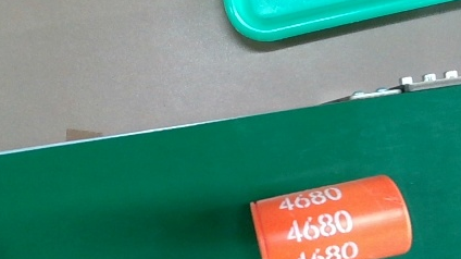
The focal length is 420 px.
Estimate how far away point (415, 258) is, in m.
0.26
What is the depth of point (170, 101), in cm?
33.2
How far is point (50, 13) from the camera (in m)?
0.33
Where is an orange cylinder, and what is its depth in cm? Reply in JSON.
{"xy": [352, 221], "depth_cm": 21.5}
